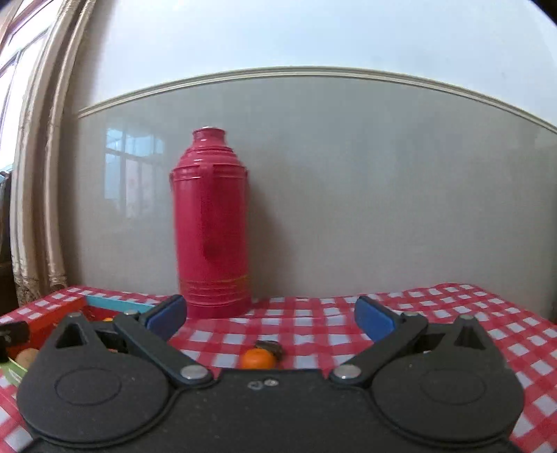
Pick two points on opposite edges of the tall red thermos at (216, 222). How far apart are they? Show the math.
Actual span ≈ 13.7 cm
Opposite edges: (174, 225), (245, 220)
Span in pixels = √((245 − 174)² + (225 − 220)²) = 71 px
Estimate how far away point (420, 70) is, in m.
0.526
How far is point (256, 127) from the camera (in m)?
0.571
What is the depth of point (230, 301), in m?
0.467
